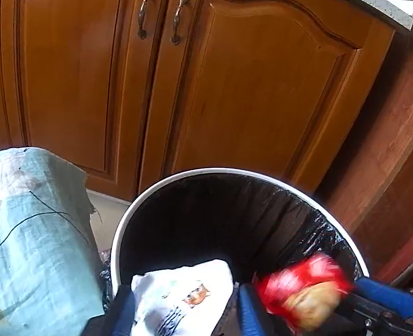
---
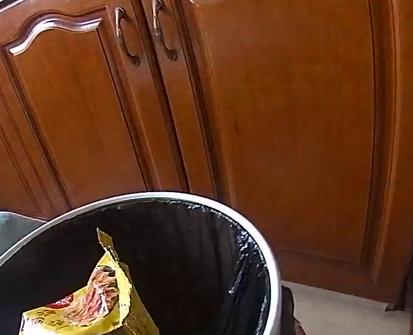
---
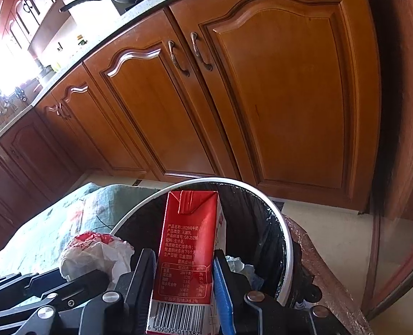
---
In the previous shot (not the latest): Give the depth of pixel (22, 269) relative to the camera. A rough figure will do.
about 24 centimetres
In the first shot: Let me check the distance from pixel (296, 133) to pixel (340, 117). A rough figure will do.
about 11 centimetres
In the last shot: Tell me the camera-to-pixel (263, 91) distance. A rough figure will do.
about 51 centimetres
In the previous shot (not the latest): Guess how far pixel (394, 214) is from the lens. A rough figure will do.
about 56 centimetres
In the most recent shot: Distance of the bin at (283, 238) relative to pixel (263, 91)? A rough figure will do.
about 44 centimetres
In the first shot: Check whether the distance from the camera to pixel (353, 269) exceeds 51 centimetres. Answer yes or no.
no
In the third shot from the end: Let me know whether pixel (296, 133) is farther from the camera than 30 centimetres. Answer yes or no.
yes
